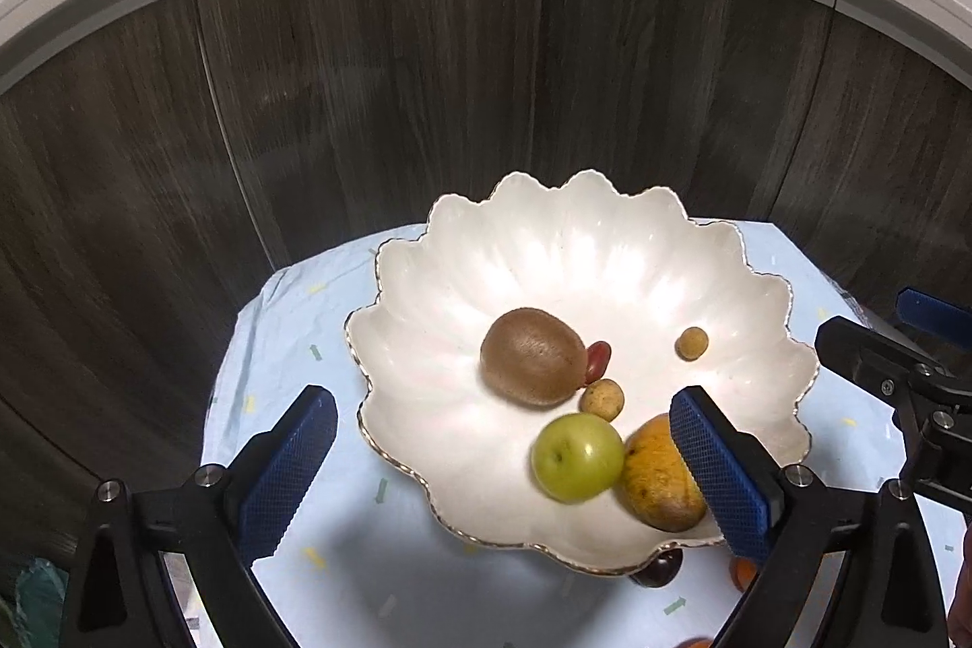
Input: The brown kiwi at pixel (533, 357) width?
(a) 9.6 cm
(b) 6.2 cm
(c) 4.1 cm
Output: (b) 6.2 cm
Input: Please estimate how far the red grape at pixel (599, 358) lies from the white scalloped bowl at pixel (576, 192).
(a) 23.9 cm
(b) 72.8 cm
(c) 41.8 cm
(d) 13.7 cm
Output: (d) 13.7 cm
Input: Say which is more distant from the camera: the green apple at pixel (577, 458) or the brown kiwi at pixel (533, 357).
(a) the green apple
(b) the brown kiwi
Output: (b) the brown kiwi
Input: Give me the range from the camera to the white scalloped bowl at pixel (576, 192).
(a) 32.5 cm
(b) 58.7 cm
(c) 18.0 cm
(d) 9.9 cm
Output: (a) 32.5 cm
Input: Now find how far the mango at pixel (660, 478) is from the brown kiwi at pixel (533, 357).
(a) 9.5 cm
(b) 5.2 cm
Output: (a) 9.5 cm
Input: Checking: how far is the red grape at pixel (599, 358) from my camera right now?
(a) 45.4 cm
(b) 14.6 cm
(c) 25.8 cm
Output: (c) 25.8 cm
